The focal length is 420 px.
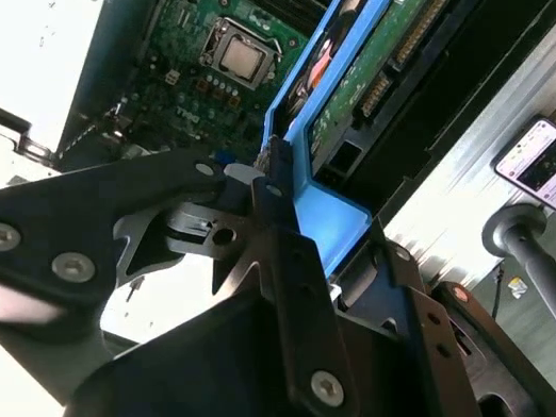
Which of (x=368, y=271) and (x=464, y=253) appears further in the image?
(x=464, y=253)

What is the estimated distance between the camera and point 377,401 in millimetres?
73

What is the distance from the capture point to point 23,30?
0.287 metres

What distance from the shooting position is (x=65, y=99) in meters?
0.312

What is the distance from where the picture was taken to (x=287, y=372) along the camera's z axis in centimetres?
6.3

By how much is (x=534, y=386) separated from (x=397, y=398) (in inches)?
1.44

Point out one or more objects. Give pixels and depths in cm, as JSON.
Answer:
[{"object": "blue rail", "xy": [334, 220], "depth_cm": 12.9}]

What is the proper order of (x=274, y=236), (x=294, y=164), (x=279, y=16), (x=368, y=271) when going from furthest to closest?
1. (x=279, y=16)
2. (x=294, y=164)
3. (x=368, y=271)
4. (x=274, y=236)

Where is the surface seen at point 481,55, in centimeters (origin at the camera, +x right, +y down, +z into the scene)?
(5.2, -3.9, 10.6)

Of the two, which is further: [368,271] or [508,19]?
[368,271]

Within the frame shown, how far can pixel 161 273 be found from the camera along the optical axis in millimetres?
599

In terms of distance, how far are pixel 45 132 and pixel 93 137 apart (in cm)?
7.0

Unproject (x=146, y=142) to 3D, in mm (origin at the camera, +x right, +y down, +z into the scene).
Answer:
(-126, -64, 407)

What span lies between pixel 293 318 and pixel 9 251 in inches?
1.83

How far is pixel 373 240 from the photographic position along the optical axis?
0.420 ft

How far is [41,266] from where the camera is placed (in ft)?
0.214

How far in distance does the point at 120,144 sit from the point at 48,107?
0.292ft

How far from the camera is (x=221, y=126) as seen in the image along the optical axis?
46.7cm
